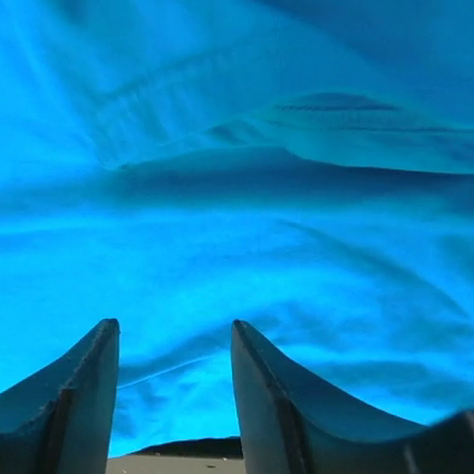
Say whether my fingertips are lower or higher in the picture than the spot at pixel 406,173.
The fingertips are lower in the picture.

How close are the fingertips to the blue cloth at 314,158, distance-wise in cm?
Something like 7.5 cm.

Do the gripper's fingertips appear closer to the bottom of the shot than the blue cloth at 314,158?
Yes.

